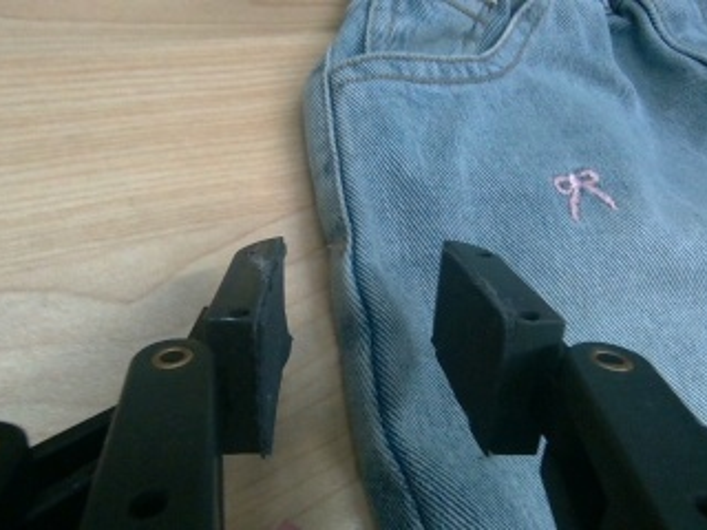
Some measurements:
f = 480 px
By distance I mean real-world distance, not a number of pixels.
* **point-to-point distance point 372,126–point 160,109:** 6.5 cm
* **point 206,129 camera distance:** 14.5 cm
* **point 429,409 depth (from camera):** 10.7 cm
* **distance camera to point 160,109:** 14.3 cm
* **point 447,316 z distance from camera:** 9.8 cm
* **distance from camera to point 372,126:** 14.4 cm
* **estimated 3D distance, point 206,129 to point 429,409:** 10.3 cm
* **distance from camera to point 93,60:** 14.4 cm
